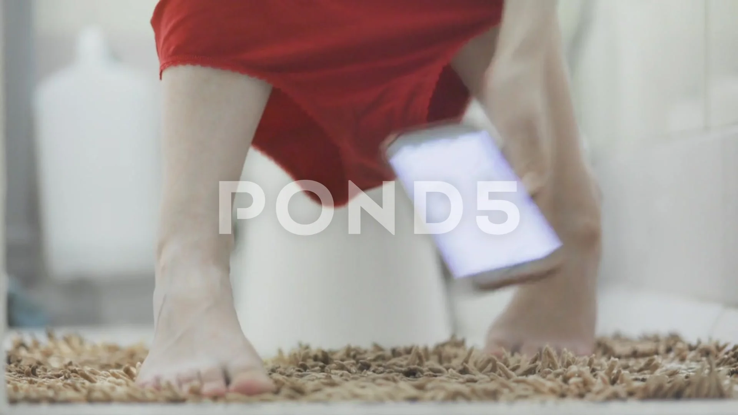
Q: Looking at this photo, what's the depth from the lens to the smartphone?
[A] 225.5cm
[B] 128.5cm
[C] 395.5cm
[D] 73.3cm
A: [D] 73.3cm
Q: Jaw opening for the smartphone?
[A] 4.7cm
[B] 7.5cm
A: [B] 7.5cm
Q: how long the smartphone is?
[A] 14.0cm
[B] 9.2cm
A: [A] 14.0cm
